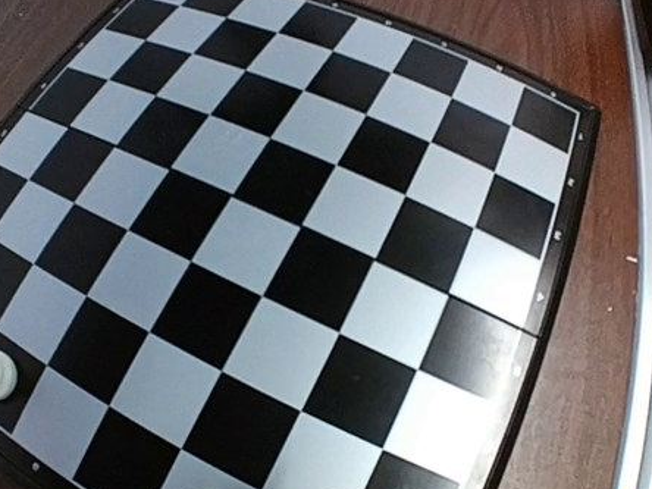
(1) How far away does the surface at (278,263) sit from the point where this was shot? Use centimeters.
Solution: ~18.7 cm
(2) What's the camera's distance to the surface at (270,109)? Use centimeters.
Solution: ~21.8 cm
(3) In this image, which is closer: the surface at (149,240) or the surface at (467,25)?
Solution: the surface at (149,240)
